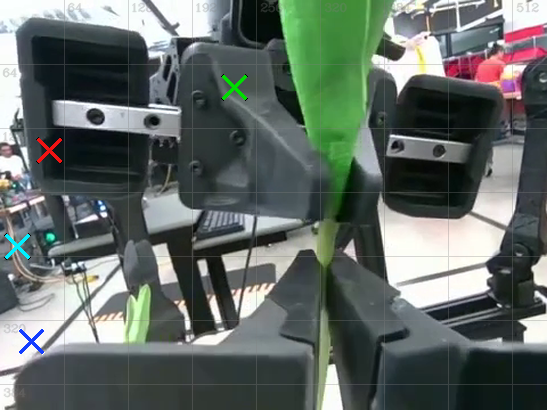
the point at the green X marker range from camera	4.7 inches.
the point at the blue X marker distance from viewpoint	107.3 inches.
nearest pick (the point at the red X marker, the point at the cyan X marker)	The point at the red X marker.
